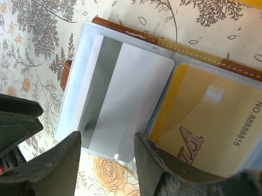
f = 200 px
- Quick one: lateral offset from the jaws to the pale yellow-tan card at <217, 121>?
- right: 6.0 centimetres
